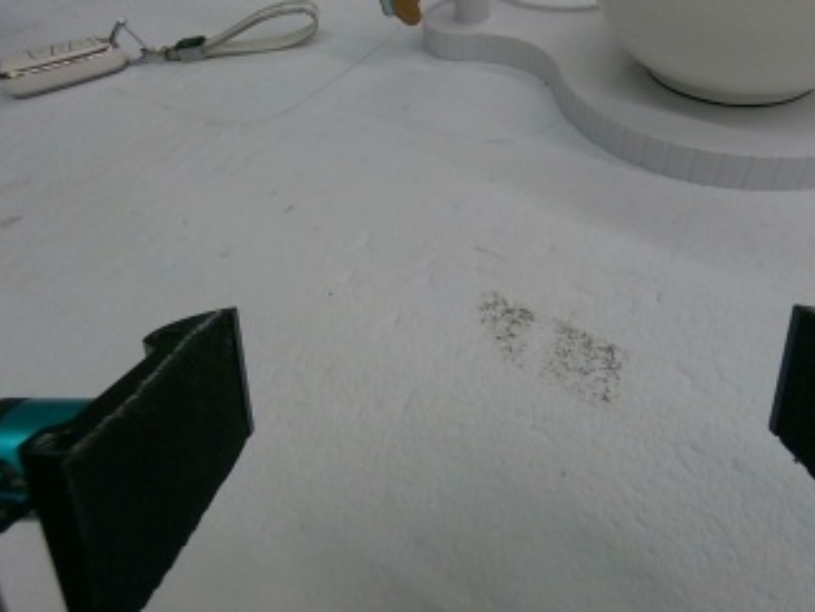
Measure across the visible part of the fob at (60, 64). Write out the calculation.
Physical size ≈ 2.6 cm
Edge pixels: (55, 44), (67, 86)
Apparent size = √((67 − 55)² + (86 − 44)²) = 44 px
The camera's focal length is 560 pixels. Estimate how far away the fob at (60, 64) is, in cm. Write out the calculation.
Distance from the camera = focal length × physical size ÷ apparent size = 560 × 2.6 ÷ 44 = 33.1 cm
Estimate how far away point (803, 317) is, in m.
0.086
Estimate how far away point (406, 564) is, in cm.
13.4
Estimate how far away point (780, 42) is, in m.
0.189
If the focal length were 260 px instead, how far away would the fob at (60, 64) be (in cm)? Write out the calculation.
Distance from the camera = focal length × physical size ÷ apparent size = 260 × 2.6 ÷ 44 = 15.4 cm
